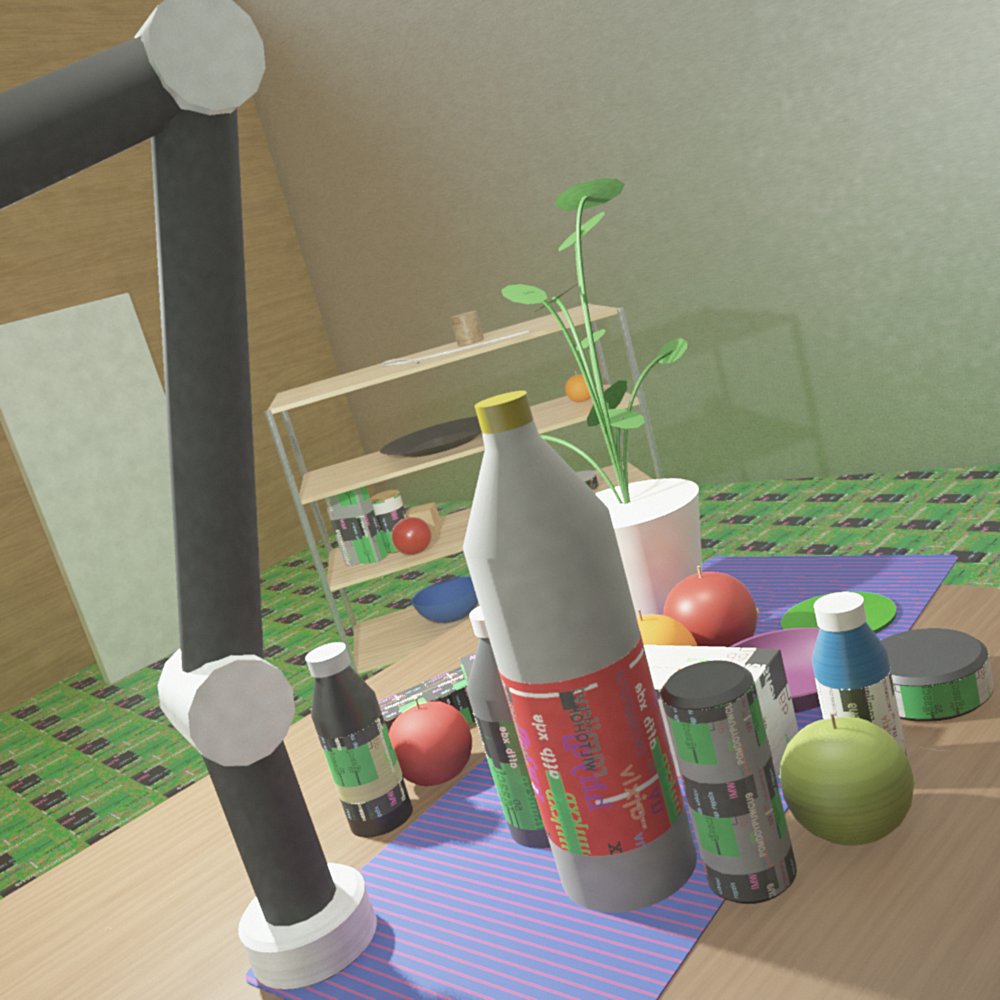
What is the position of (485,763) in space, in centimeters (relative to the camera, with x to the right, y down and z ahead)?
(-1.2, 21.3, 83.3)

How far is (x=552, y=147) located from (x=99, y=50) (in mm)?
1861

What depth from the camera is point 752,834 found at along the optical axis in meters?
0.575

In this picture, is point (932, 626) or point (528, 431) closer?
point (528, 431)

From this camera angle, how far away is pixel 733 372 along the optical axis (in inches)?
148.91

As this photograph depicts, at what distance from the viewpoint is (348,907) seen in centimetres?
63.6

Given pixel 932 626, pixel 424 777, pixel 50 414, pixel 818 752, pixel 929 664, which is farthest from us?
pixel 50 414

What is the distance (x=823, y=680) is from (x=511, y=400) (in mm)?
280

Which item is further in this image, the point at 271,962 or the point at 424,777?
the point at 424,777

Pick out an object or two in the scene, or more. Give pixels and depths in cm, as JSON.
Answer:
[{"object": "can", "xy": [938, 673], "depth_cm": 71.3}]

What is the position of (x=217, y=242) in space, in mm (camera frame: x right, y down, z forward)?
(-157, -143, 573)

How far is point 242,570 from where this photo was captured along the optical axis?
1.955ft

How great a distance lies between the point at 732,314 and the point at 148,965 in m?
3.341

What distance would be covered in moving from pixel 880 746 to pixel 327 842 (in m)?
0.416

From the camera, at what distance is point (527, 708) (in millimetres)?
594

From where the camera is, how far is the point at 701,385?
3878mm

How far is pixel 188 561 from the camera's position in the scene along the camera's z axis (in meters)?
0.589

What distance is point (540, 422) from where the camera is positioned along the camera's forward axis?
2.112m
